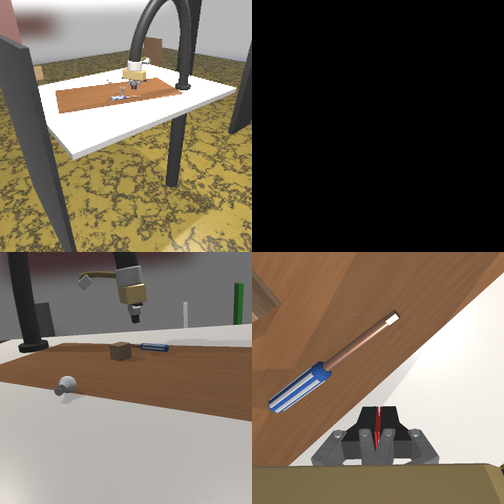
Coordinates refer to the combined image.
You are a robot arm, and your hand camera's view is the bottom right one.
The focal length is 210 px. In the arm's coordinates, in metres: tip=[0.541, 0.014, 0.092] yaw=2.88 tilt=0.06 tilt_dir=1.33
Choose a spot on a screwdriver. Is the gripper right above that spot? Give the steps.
Screwdriver: at (325, 368)
Spot straight below the gripper: (382, 364)
Gap right in the picture: about -0.049 m
Gap up in the picture: about 0.005 m
Picture right, in the arm's axes = (cos(yaw), sin(yaw)) = (cos(2.88), sin(2.88)) = (-0.966, 0.259)
Picture up, in the arm's axes = (-sin(yaw), cos(yaw)) = (-0.259, -0.966)
Move = gap right * picture right + gap up * picture up = -0.049 * (-0.966, 0.259) + 0.005 * (-0.259, -0.966) = (0.046, -0.018) m
New position = tip + move = (0.541, 0.014) + (0.046, -0.018) = (0.587, -0.004) m
Length of the move = sqrt(0.046^2 + (-0.018)^2) = 0.049 m
Lined up (within 0.02 m)? 0.049 >= 0.02, so no
